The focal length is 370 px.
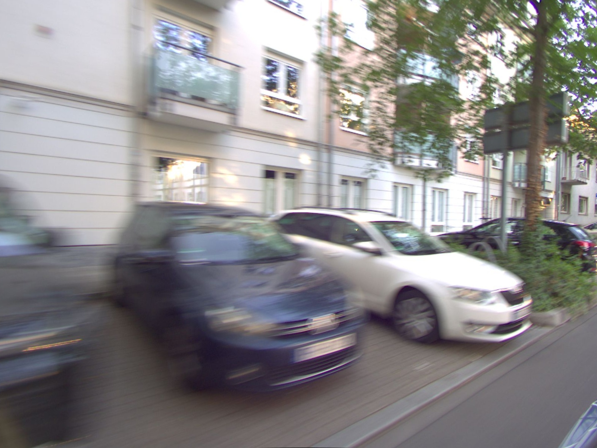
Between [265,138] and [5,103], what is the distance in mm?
5423

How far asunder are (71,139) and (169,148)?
1.89 meters

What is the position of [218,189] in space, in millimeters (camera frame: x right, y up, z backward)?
(-1970, 830, -9133)

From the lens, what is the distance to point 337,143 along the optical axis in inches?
460

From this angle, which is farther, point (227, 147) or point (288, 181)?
point (288, 181)

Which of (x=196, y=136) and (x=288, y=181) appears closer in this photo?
(x=196, y=136)

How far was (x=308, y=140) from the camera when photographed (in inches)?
428

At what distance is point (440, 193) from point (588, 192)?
23932mm

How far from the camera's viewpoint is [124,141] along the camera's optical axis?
774 centimetres

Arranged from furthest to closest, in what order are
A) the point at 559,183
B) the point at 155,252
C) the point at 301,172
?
the point at 559,183, the point at 301,172, the point at 155,252

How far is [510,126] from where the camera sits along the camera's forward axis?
836 cm

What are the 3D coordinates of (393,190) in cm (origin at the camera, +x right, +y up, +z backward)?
(365, 125, -1408)

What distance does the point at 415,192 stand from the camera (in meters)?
14.6

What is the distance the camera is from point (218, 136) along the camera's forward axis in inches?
359

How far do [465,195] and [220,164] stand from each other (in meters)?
12.6

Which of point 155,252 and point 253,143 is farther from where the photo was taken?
point 253,143

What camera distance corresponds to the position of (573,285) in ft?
21.3

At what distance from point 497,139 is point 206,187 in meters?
7.14

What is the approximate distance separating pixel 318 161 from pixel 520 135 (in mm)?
5285

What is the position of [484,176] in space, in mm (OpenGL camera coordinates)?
(9310, 2309, -18326)

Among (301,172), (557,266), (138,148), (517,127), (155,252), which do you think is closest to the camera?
(155,252)

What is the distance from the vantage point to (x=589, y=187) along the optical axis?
31089 mm

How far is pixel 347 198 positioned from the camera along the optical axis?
12.4 m
